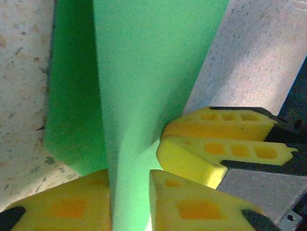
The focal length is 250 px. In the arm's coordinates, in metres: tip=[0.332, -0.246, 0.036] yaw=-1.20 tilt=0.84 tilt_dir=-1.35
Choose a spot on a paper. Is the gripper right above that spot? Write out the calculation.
Paper: pixel (154, 33)
Spot straight below the gripper: (104, 160)
Gap right in the picture ~ 0.033 m
Gap up in the picture ~ 0.044 m
Picture right, in the arm's axes = (cos(yaw), sin(yaw)) = (cos(-1.20), sin(-1.20)) = (0.362, -0.932)
Picture up, in the arm's axes = (-sin(yaw), cos(yaw)) = (0.932, 0.362)
Move = gap right * picture right + gap up * picture up = 0.033 * (0.362, -0.932) + 0.044 * (0.932, 0.362) = (0.053, -0.015) m
New position = tip + move = (0.332, -0.246) + (0.053, -0.015) = (0.385, -0.261) m
Distance to move = sqrt(0.053**2 + (-0.015)**2) = 0.055 m
Lined up (within 0.02 m)? 0.055 >= 0.02, so no
